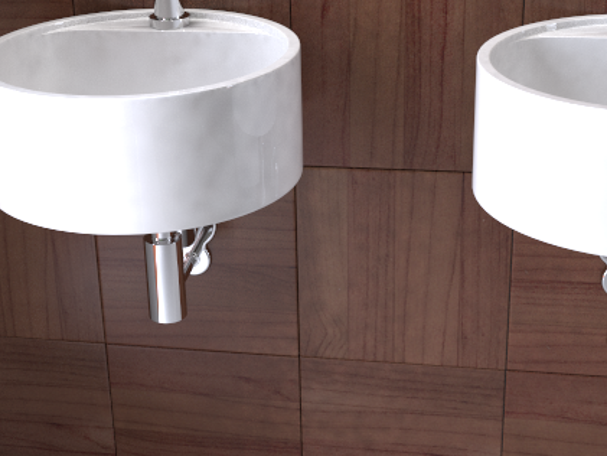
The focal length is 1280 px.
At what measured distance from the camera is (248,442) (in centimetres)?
207

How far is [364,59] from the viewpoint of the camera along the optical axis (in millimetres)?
1787

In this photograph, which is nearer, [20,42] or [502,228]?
[20,42]

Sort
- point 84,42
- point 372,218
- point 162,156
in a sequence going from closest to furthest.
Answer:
point 162,156 → point 84,42 → point 372,218

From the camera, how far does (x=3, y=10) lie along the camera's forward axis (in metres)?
1.84

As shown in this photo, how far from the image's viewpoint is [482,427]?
1.99 m

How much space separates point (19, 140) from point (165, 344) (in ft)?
2.03

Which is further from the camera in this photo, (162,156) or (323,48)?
(323,48)

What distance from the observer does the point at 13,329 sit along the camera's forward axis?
6.77 ft

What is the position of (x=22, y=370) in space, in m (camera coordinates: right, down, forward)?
(-0.46, 0.23, 2.09)

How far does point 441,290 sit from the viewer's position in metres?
1.91

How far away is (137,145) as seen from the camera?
145cm

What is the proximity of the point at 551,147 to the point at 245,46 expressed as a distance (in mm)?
496

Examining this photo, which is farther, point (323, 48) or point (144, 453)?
point (144, 453)

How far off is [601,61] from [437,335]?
1.66ft

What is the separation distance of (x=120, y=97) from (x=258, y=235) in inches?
21.0

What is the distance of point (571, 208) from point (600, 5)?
1.36ft

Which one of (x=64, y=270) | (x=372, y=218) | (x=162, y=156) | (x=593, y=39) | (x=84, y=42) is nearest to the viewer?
(x=162, y=156)

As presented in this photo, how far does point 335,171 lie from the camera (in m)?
1.86

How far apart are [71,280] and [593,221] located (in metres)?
0.92

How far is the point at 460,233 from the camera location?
1867 millimetres

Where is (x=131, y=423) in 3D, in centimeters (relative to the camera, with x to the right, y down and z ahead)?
(-28, 32, 210)

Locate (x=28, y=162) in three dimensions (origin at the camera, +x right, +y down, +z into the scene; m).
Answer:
(-0.32, -0.08, 1.49)
